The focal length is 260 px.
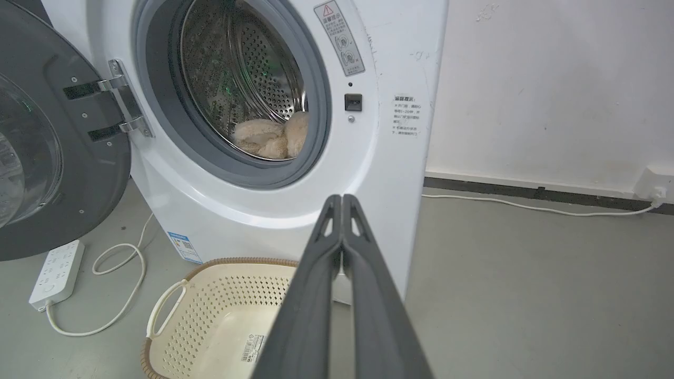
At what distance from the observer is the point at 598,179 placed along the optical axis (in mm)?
820

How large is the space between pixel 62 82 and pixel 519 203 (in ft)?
3.895

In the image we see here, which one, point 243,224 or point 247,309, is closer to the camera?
point 243,224

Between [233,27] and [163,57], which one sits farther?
[233,27]

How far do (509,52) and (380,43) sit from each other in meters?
0.686

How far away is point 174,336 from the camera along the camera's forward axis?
50.3 centimetres

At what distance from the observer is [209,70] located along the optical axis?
0.560m

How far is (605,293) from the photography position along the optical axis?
0.620m

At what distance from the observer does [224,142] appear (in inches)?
22.56

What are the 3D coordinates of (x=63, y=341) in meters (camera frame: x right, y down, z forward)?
(-0.694, 0.342, 0.613)

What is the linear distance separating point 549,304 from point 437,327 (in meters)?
0.286

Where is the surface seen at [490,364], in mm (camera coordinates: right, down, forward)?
(315, 329, 530)

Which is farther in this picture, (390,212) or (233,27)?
(233,27)

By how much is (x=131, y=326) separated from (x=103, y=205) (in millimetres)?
333

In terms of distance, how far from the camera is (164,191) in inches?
22.74

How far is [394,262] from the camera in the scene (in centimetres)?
48.1

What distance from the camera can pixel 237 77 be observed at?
632mm

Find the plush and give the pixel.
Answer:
(270, 135)
